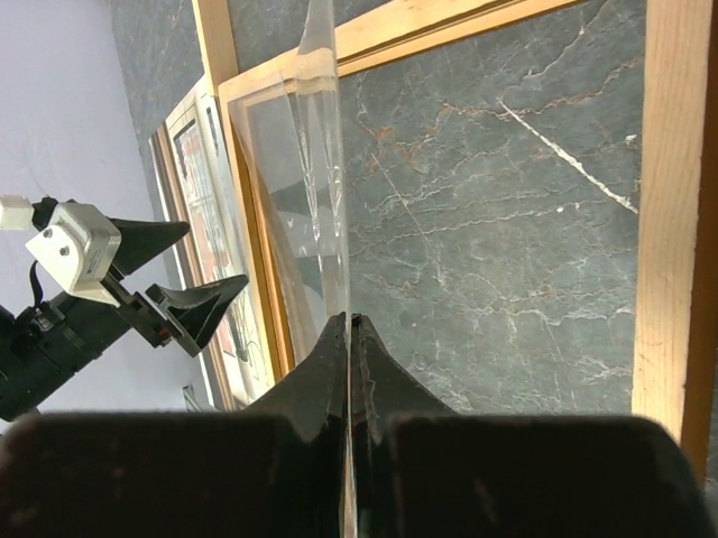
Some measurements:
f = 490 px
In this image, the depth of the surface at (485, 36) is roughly 0.190 m.
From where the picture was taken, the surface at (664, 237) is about 0.134 m away.
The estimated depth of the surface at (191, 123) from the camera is 0.502 m.
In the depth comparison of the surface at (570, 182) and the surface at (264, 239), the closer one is the surface at (570, 182).
